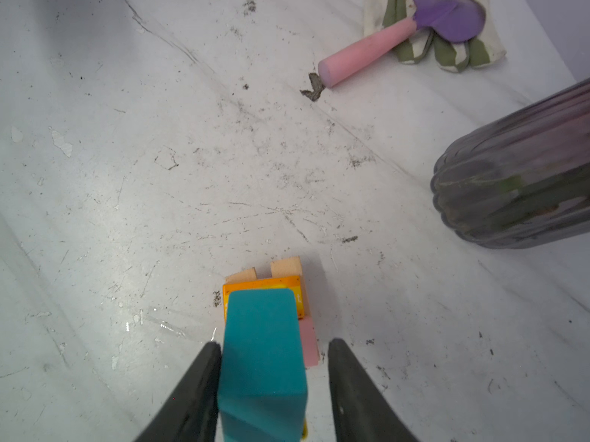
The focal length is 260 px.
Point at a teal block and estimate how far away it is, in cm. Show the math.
Location: (262, 386)
Endpoints: (221, 365), (303, 365)
Span in pixels = 303 - 221 = 82 px
True span ≈ 2.8 cm
Distance = focal length · true span / span in pixels = 260 · 2.8 / 82 = 8.9 cm
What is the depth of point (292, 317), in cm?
9.7
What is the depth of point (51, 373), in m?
0.215
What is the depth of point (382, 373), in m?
0.217
